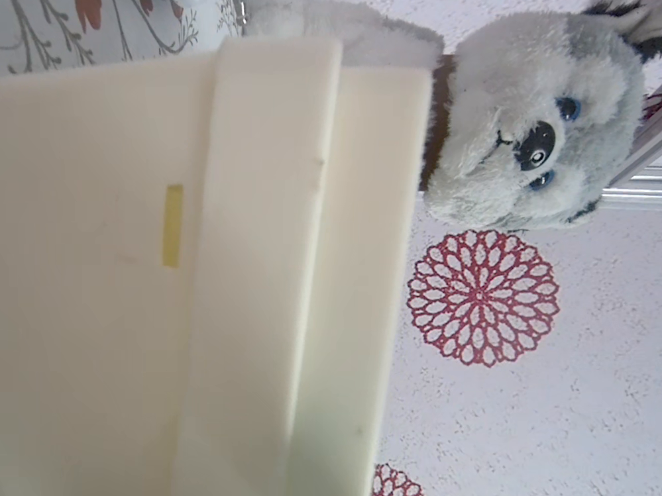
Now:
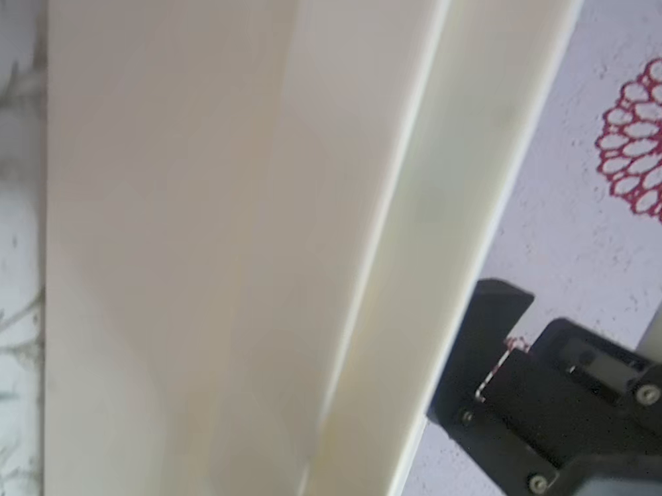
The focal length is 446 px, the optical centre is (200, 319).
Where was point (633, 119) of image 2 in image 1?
[425, 287]
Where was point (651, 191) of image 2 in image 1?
[446, 339]
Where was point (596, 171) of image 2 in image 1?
[409, 323]
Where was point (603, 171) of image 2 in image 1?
[413, 324]
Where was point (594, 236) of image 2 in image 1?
[417, 373]
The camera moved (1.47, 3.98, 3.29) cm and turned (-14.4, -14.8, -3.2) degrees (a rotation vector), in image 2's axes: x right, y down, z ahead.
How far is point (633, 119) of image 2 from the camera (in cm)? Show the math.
Match in image 1: (425, 287)
Lens distortion: small, but non-square pixels can throw off triangulation
Estimated depth ≈ 53.4 cm
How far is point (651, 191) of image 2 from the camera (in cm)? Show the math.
Match in image 1: (446, 339)
Lens distortion: small, but non-square pixels can throw off triangulation
Estimated depth ≈ 53.0 cm
